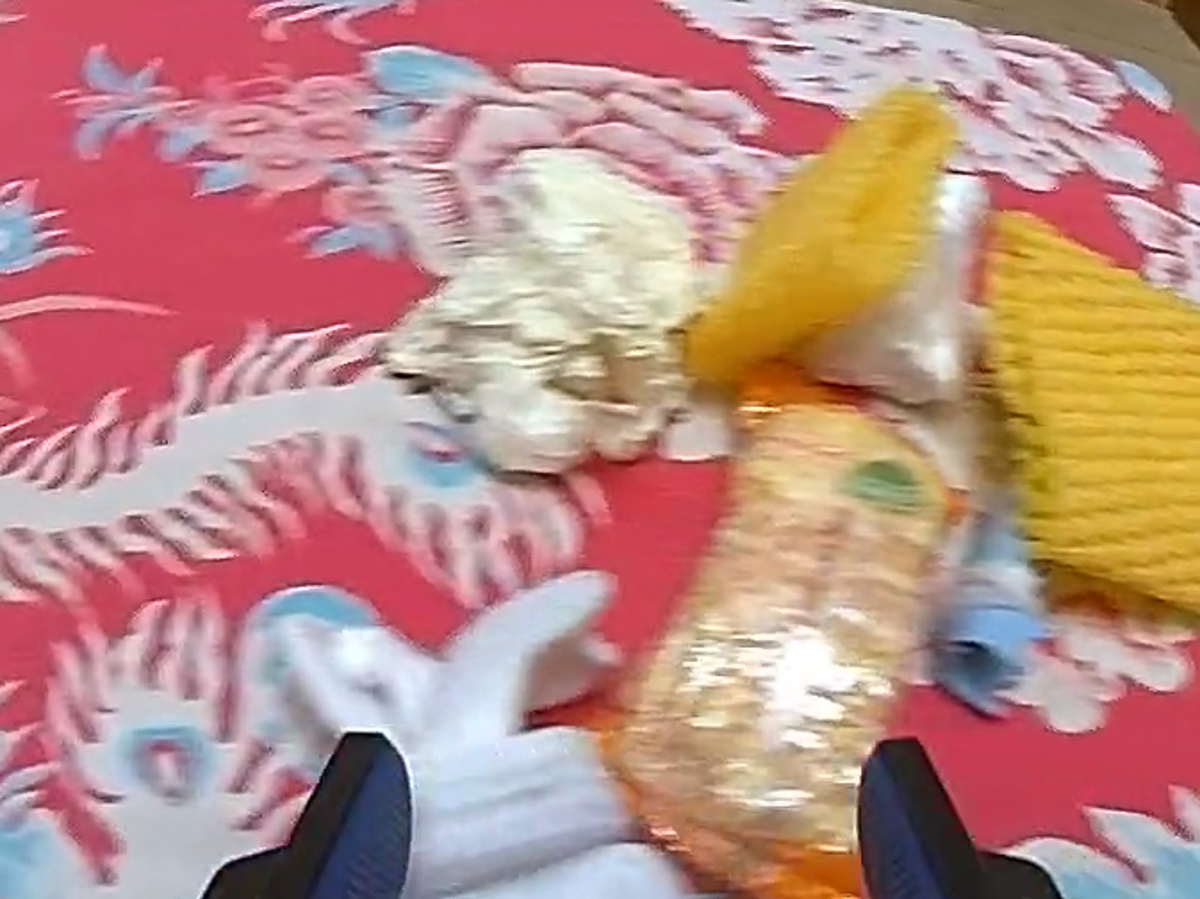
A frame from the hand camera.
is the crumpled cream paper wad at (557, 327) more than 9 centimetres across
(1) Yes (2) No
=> 2
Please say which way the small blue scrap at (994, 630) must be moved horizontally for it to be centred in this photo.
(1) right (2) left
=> 2
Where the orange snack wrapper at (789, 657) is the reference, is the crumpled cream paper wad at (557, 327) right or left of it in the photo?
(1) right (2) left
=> 2
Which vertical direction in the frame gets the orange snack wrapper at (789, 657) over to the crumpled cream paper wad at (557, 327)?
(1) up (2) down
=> 1
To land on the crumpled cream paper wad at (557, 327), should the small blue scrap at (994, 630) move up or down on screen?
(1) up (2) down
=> 1
